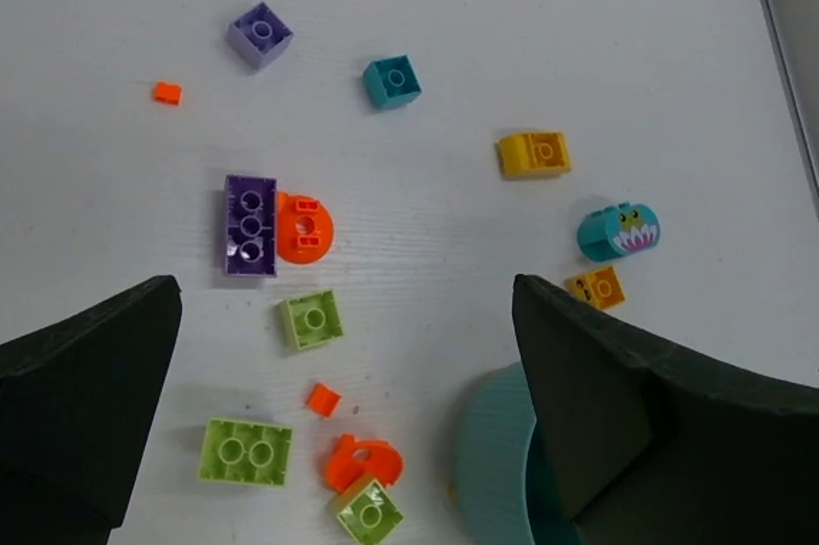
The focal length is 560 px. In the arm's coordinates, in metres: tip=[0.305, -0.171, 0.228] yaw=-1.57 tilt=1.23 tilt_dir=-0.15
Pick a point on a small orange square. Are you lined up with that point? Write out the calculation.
Small orange square: at (323, 402)
Going straight down, the gripper lands at: (218, 354)
Offset right in the image ≈ 0.066 m
Offset up in the image ≈ -0.028 m
Image right, in the arm's axes = (cos(yaw), sin(yaw)) = (cos(-1.57), sin(-1.57)) = (0.001, -1.000)
Image up, in the arm's axes = (-sin(yaw), cos(yaw)) = (1.000, 0.001)
Move = offset right * image right + offset up * image up = 0.066 * (0.001, -1.000) + (-0.028) * (1.000, 0.001) = (-0.028, -0.066) m
Goal = tip + move = (0.305, -0.171) + (-0.028, -0.066) = (0.277, -0.237) m
Distance to move = sqrt((-0.028)^2 + (-0.066)^2) = 0.072 m
Lined up (within 0.02 m)? 0.072 >= 0.02, so no
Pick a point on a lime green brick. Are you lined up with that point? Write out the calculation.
Lime green brick: at (243, 452)
Going straight down, the gripper lands at: (218, 354)
Offset right in the image ≈ 0.011 m
Offset up in the image ≈ -0.054 m
Image right, in the arm's axes = (cos(yaw), sin(yaw)) = (cos(-1.57), sin(-1.57)) = (0.001, -1.000)
Image up, in the arm's axes = (-sin(yaw), cos(yaw)) = (1.000, 0.001)
Move = offset right * image right + offset up * image up = 0.011 * (0.001, -1.000) + (-0.054) * (1.000, 0.001) = (-0.054, -0.011) m
Goal = tip + move = (0.305, -0.171) + (-0.054, -0.011) = (0.251, -0.182) m
Distance to move = sqrt((-0.054)^2 + (-0.011)^2) = 0.055 m
Lined up (within 0.02 m)? 0.055 >= 0.02, so no
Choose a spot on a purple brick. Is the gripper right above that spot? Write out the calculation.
Purple brick: at (260, 36)
Going straight down, the gripper lands at: (218, 354)
Offset right in the image ≈ 0.008 m
Offset up in the image ≈ 0.208 m
Image right, in the arm's axes = (cos(yaw), sin(yaw)) = (cos(-1.57), sin(-1.57)) = (0.001, -1.000)
Image up, in the arm's axes = (-sin(yaw), cos(yaw)) = (1.000, 0.001)
Move = offset right * image right + offset up * image up = 0.008 * (0.001, -1.000) + 0.208 * (1.000, 0.001) = (0.208, -0.008) m
Goal = tip + move = (0.305, -0.171) + (0.208, -0.008) = (0.513, -0.179) m
Distance to move = sqrt(0.208^2 + (-0.008)^2) = 0.208 m
Lined up (within 0.02 m)? 0.208 >= 0.02, so no
